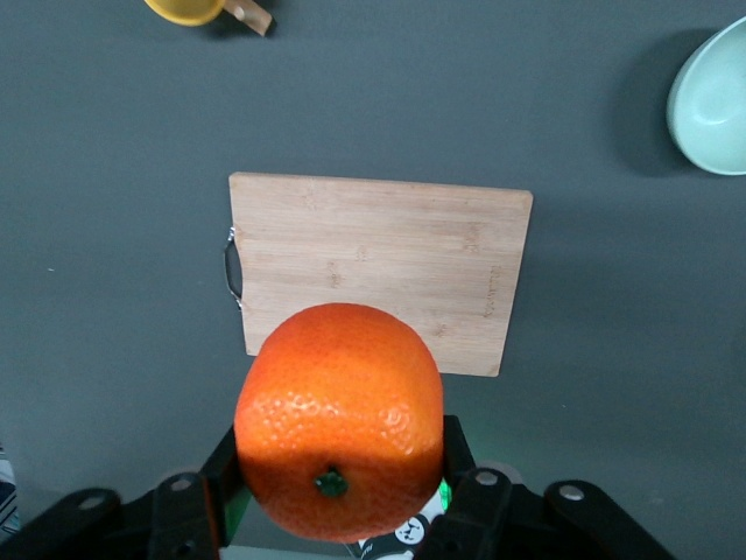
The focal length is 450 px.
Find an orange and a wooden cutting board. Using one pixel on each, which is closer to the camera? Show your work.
Orange: pixel (338, 425), depth ≈ 11.9 cm
Wooden cutting board: pixel (428, 253), depth ≈ 51.4 cm
Compare the depths: 11.9 < 51.4
Closer to the camera: orange
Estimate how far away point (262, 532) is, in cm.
77.5
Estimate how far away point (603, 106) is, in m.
0.448
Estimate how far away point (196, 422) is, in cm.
67.4
